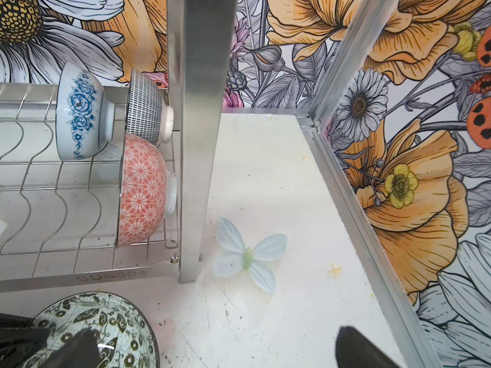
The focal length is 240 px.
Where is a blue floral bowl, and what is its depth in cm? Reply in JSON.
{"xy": [84, 108], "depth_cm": 28.3}
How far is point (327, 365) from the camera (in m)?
0.28
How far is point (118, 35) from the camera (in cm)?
40.0
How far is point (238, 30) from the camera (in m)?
0.42
